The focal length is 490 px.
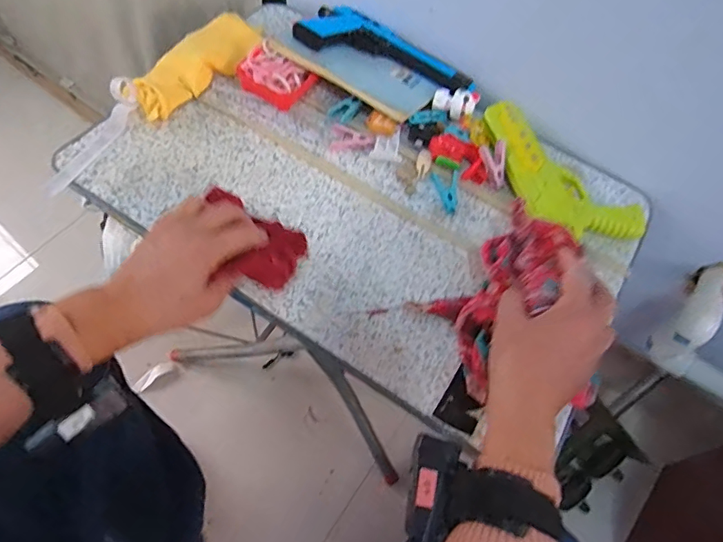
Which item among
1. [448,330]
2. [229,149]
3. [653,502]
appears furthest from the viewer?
[653,502]

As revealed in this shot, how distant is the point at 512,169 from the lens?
0.579m

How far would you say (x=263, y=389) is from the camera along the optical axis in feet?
2.887

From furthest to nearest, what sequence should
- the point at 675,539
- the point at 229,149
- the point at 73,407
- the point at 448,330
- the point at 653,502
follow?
the point at 653,502
the point at 675,539
the point at 229,149
the point at 448,330
the point at 73,407

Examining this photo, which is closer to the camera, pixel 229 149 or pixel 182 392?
pixel 229 149

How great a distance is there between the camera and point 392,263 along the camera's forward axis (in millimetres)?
521

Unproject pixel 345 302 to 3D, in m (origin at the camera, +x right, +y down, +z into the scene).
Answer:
(-0.016, 0.031, 0.490)

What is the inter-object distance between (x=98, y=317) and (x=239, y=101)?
0.337 metres

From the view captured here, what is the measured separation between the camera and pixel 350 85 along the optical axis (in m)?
0.593

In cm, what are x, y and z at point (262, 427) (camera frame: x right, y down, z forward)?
(-17.2, 27.3, 85.7)

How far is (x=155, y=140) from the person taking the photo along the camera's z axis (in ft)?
1.827

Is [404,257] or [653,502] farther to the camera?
[653,502]

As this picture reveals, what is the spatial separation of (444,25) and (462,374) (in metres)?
0.650

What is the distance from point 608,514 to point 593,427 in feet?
0.526

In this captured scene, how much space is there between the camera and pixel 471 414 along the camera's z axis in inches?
17.45

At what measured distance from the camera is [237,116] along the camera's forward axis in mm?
592

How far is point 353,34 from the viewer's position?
2.043 ft

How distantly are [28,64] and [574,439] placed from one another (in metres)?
1.464

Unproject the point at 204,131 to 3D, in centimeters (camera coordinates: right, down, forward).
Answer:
(-18.3, -16.3, 57.5)

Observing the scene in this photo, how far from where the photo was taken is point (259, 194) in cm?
54.2

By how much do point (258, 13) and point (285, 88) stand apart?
0.188 metres

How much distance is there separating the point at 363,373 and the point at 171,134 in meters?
0.349
